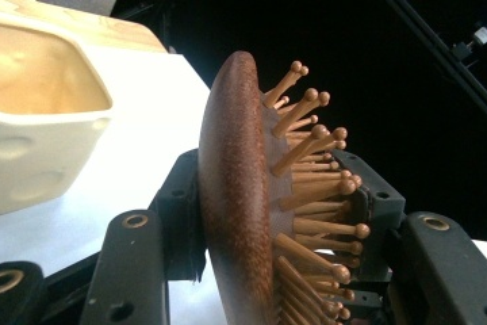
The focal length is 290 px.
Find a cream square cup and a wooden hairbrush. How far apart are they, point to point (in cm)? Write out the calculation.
Cream square cup: pixel (20, 126), depth ≈ 14.4 cm
Wooden hairbrush: pixel (276, 187), depth ≈ 8.7 cm
Gap across the image ≈ 12.2 cm
Depth gap = 14.4 - 8.7 = 5.7 cm
Total distance = √(gap across the image² + depth gap²) = √(12.2² + 5.7²) = 13.5 cm
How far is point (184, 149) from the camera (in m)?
0.384
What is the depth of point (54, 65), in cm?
21.3
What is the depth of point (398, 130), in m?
0.987
